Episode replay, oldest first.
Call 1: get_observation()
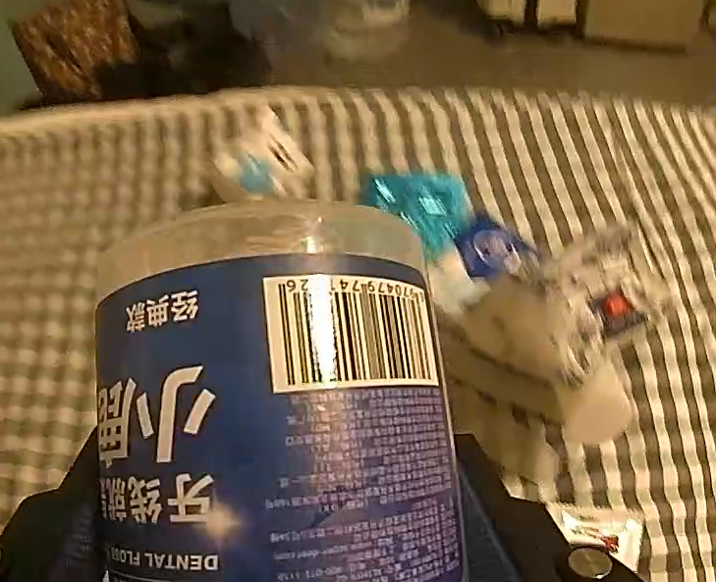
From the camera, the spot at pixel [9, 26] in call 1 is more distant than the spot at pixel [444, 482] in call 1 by 43.2 in.
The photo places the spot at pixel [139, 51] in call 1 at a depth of 57.2 in.
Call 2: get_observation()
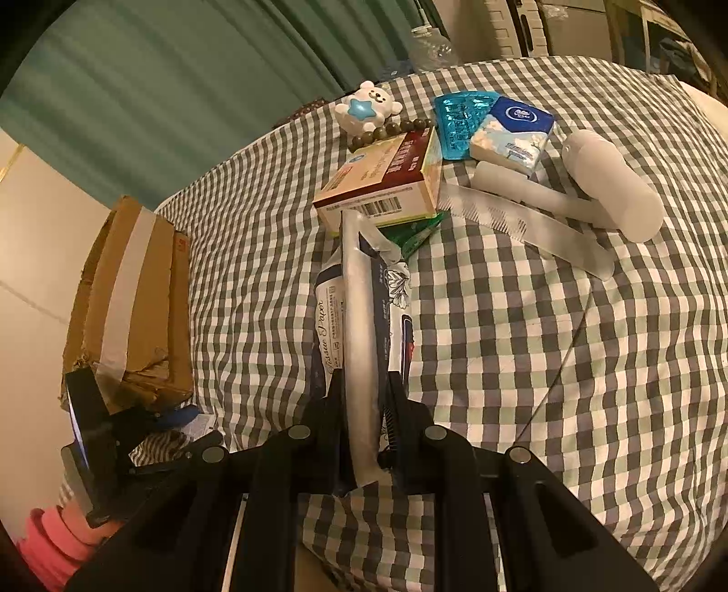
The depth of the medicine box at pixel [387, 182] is 5.4 in.
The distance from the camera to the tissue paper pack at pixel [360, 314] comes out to 4.0 in.
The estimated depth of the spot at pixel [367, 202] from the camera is 5.9 in.
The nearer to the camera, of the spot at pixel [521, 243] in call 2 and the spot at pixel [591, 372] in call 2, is the spot at pixel [591, 372] in call 2.
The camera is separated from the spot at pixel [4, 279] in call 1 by 14.7 in.
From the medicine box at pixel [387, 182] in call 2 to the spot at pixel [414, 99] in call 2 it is 7.6 in.
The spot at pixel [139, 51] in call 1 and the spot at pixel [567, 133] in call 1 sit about 54.0 in from each other.
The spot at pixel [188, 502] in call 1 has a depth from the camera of 3.2 in.
